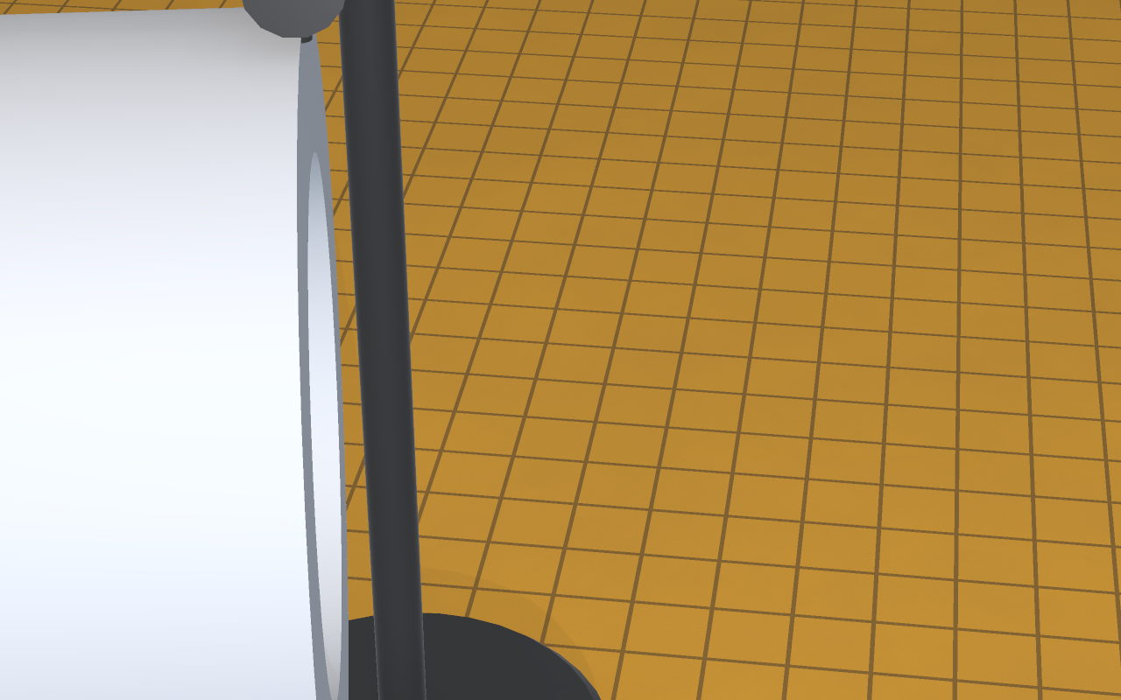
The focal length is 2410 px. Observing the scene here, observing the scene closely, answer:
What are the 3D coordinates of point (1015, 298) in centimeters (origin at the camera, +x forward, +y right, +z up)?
(79.4, 15.0, 1.7)

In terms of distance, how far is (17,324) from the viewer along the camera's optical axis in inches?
10.83

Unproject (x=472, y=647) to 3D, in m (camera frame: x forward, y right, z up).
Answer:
(0.617, -0.023, -0.076)

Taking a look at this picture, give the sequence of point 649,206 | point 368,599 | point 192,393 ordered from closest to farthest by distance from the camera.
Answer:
1. point 192,393
2. point 368,599
3. point 649,206

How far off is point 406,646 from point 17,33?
28.5 centimetres

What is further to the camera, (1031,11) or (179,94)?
(1031,11)

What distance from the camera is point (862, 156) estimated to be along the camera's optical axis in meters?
0.88

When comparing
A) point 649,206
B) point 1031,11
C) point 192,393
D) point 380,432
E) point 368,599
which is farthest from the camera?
point 1031,11

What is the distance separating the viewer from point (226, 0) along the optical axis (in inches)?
39.67

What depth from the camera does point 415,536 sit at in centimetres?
55.5

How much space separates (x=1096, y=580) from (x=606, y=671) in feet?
0.46

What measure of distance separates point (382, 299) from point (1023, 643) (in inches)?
8.68

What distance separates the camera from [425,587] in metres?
0.66

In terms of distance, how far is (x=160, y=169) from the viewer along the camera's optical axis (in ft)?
0.93

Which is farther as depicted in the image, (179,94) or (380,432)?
(380,432)

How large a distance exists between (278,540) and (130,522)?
0.02 meters

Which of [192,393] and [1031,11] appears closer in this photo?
[192,393]

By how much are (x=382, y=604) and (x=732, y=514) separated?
158 millimetres

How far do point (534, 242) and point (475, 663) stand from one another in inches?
9.68

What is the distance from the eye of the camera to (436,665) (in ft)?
2.01

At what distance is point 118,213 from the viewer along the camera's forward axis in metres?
0.28

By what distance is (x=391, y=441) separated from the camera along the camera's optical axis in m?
0.54

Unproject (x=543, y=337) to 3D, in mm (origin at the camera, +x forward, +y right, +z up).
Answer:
(775, -5, 4)
